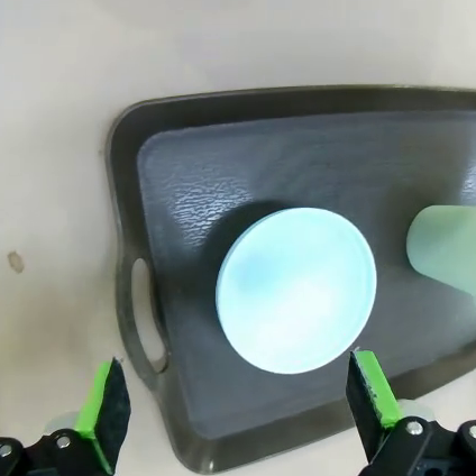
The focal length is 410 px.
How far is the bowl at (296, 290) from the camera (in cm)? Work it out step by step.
Real span ≈ 11.2 cm
Edge pixels: (296, 208), (296, 373)
Apparent span = 373 − 208 = 165 px
Distance = focal length × real span / apparent span = 410 × 11.2 / 165 = 27.8 cm
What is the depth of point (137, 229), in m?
0.266
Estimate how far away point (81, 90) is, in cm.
24.7
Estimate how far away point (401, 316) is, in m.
0.369
